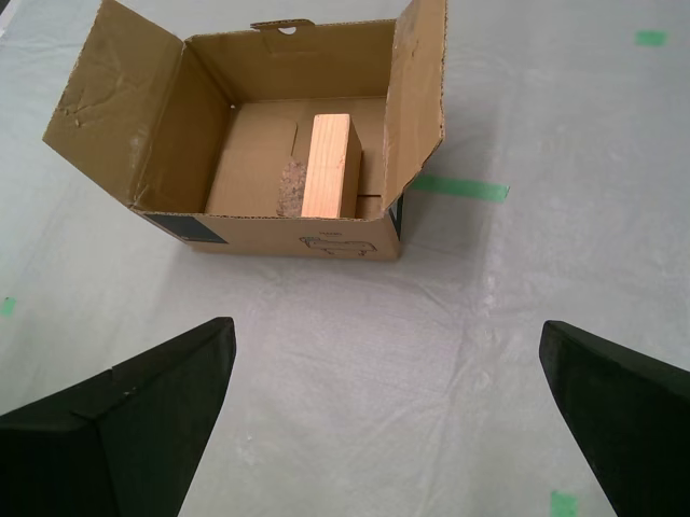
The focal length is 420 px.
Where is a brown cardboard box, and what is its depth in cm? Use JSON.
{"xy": [188, 128], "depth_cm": 42.6}
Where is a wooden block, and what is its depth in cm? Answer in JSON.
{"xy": [336, 148], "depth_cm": 37.7}
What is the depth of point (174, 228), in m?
0.39
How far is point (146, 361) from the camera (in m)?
0.08
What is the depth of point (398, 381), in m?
0.36
